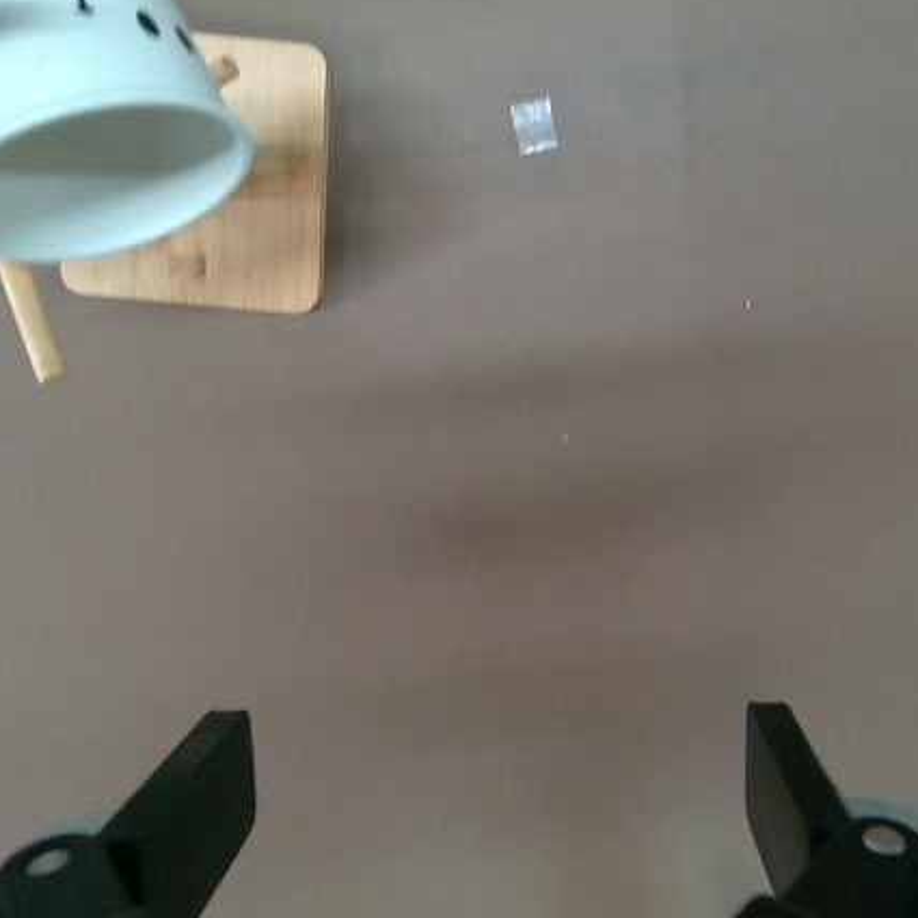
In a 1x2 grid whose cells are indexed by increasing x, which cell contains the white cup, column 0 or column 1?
column 0
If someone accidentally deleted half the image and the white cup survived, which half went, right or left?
right
